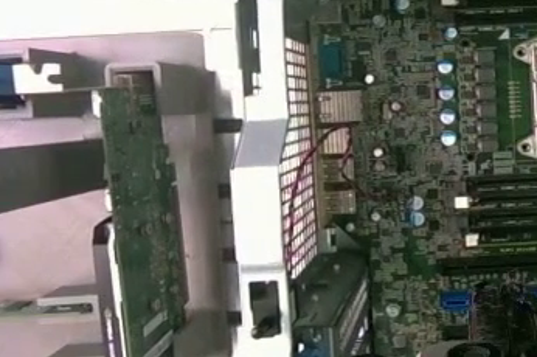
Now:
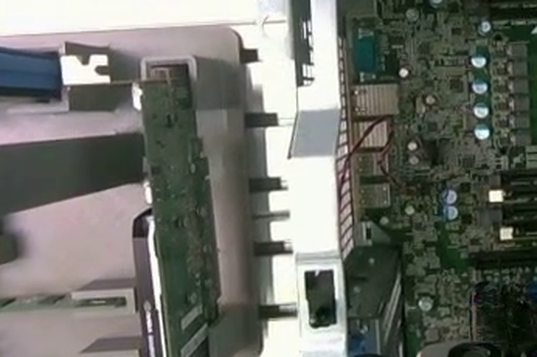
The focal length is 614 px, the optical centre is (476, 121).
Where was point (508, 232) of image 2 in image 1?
[474, 238]
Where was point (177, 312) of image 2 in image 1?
[139, 319]
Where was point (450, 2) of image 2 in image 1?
[417, 8]
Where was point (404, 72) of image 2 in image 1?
[370, 78]
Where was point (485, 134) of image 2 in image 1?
[451, 140]
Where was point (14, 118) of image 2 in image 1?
out of view
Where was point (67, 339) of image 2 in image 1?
[33, 345]
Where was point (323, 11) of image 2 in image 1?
[271, 20]
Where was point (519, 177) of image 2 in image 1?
[485, 183]
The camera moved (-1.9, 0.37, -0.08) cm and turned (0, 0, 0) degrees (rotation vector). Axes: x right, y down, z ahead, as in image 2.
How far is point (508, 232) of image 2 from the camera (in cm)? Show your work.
Match in image 1: (474, 238)
Lens distortion: small
With the camera's turn undone = (474, 238) rotated by (0, 0, 0) degrees = (474, 238)
Shift in x = 474 − 508 = -34 px
Pixels from centre = 474 − 476 = -2 px
Depth = (focal length × move right − pixels from centre × move ahead) / shift = (614 × (-1.9) − (-2) × (-0.08)) / (-34) = (-1166.6 − 0.16) / (-34) = -1166.76 / (-34) = 34.3 cm
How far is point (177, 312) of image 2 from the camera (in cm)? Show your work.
Match in image 1: (139, 319)
Lens distortion: small
With the camera's turn undone = (139, 319) rotated by (0, 0, 0) degrees = (139, 319)
Shift in x = 139 − 177 = -38 px
Pixels from centre = 139 − 476 = -337 px
Depth = (focal length × move right − pixels from centre × move ahead) / shift = (614 × (-1.9) − (-337) × (-0.08)) / (-38) = (-1166.6 − 26.96) / (-38) = -1193.56 / (-38) = 31.4 cm
